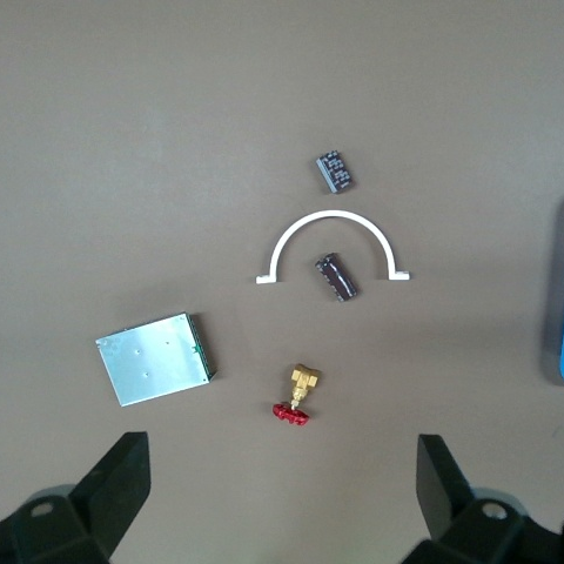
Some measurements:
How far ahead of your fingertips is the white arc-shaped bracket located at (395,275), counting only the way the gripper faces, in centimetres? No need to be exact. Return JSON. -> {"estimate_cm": 43}
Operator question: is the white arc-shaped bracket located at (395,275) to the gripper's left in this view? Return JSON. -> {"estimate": false}
